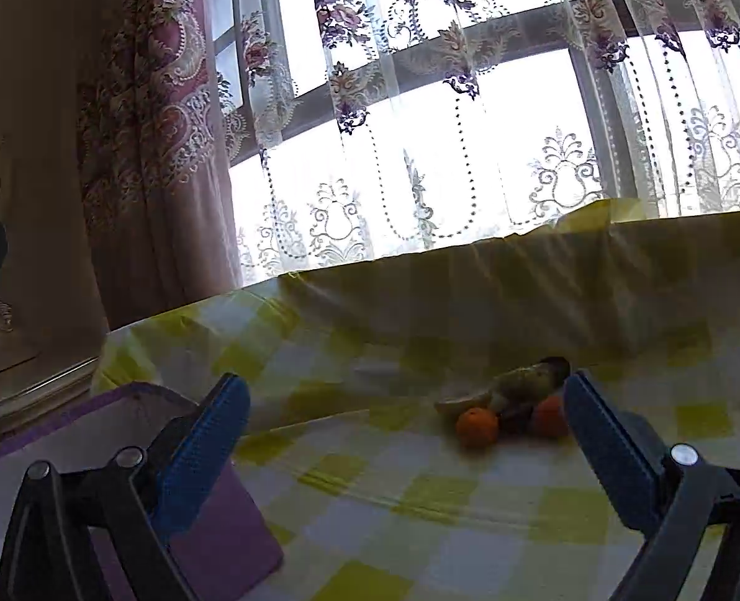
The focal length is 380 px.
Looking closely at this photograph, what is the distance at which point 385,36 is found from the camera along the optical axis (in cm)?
50.2

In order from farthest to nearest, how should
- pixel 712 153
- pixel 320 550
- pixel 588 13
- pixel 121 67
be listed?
pixel 121 67
pixel 588 13
pixel 712 153
pixel 320 550

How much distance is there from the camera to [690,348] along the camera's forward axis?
12.14 inches

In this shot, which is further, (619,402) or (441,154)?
(441,154)

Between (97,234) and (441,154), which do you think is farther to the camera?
(97,234)

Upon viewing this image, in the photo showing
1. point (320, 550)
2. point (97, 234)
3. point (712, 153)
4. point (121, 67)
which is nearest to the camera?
point (320, 550)

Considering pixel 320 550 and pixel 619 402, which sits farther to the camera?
pixel 619 402

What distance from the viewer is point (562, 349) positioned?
421 millimetres

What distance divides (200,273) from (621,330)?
1.969ft

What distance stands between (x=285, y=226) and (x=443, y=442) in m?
0.484

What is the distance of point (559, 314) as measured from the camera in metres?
0.423

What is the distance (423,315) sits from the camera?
51.4 centimetres

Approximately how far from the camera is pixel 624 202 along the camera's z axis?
376 millimetres

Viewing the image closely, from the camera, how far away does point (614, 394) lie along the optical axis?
1.100ft

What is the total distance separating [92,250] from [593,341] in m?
1.154

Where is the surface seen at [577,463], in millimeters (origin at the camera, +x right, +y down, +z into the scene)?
(169, 142, 267)

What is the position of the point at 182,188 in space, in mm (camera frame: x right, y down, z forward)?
(-301, -169, 538)

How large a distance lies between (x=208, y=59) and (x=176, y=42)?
9.7cm

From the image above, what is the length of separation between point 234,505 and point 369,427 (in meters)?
0.225

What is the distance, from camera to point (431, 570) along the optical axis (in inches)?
8.40

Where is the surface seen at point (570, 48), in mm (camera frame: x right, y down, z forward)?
(304, -390, 438)

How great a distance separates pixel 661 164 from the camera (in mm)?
379

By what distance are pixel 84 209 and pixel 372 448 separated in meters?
1.011
